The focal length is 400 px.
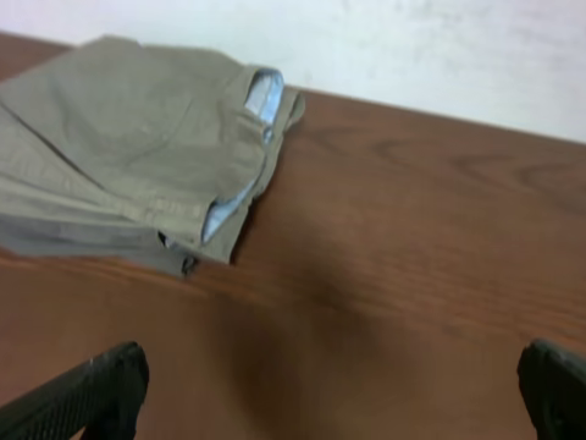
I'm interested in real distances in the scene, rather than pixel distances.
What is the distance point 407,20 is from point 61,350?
0.509 metres

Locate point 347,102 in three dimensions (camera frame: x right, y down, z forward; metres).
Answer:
(0.081, -0.174, 0.580)

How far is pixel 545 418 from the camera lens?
0.258ft

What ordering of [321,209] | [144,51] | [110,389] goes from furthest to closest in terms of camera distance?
[144,51] > [321,209] > [110,389]

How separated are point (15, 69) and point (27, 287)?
35.4 cm

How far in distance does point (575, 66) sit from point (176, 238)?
54.0 cm

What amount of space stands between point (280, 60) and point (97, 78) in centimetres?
23.3

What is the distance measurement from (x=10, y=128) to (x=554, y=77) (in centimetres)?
63.3

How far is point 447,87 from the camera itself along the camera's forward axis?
0.545m

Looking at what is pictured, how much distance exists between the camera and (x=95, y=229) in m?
0.363

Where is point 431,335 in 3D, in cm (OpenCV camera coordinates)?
(13.3, 11.0, 36.6)

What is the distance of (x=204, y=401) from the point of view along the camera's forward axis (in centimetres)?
32.2

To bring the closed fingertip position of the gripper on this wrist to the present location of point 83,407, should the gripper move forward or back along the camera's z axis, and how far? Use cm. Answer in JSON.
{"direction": "back", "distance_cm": 1.8}

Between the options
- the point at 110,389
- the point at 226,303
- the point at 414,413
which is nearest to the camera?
the point at 110,389

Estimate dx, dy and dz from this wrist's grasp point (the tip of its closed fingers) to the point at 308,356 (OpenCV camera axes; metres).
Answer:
(0.005, 0.086, 0.254)

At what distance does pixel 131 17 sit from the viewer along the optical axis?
0.561m

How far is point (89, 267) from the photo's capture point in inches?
15.31

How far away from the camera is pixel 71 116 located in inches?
16.66

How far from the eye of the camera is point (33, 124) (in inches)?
15.57

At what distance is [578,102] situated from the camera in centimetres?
52.2

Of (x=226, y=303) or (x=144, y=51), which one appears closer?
(x=226, y=303)

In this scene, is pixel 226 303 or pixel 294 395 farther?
pixel 226 303

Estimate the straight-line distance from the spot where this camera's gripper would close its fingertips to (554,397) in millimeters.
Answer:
48

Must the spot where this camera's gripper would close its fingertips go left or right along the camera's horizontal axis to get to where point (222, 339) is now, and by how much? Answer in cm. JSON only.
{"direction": "left", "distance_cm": 7.0}

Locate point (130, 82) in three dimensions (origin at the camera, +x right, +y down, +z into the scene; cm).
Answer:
(-18.3, -15.6, 47.1)

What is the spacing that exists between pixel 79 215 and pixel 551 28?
1.848ft

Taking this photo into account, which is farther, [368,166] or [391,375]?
[368,166]
